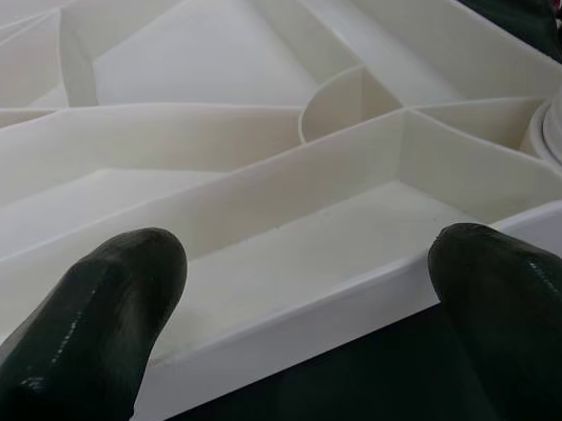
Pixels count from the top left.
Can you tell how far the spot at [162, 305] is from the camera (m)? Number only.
0.085
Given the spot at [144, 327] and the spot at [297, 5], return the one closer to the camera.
spot at [144, 327]
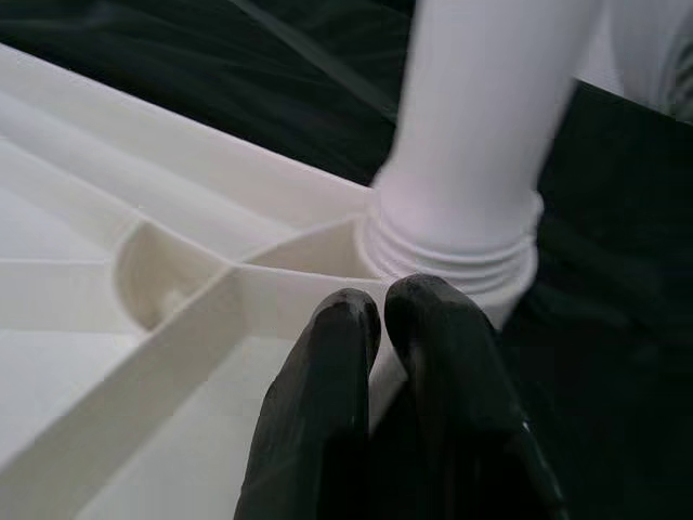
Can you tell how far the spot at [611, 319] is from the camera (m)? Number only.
0.150
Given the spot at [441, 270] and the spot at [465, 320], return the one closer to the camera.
spot at [465, 320]
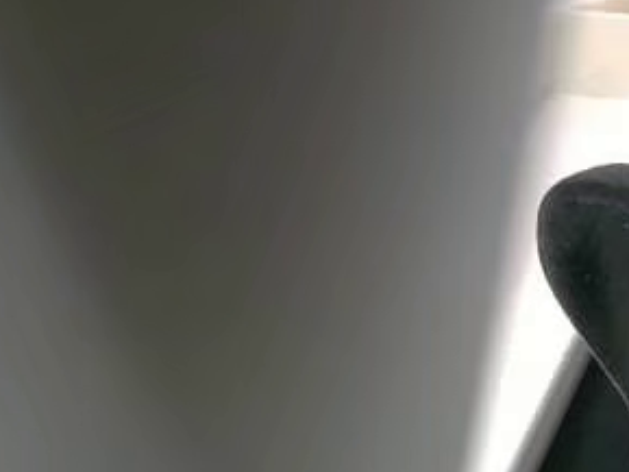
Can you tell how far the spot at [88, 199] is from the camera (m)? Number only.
0.068
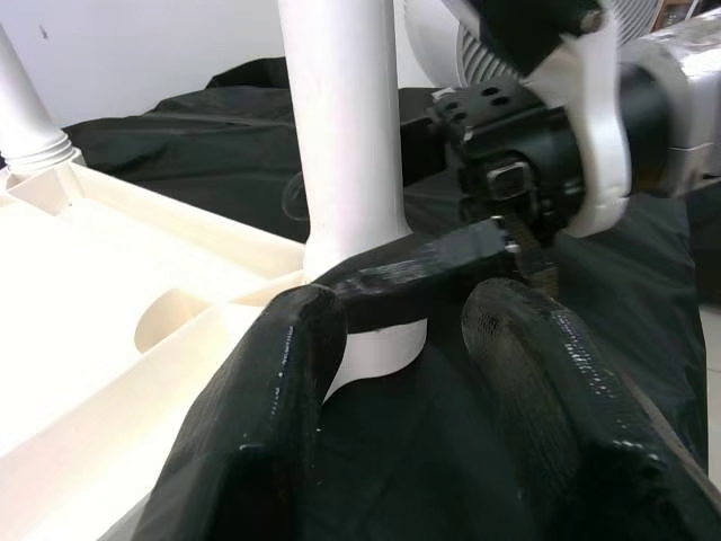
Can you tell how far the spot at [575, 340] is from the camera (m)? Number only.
0.068
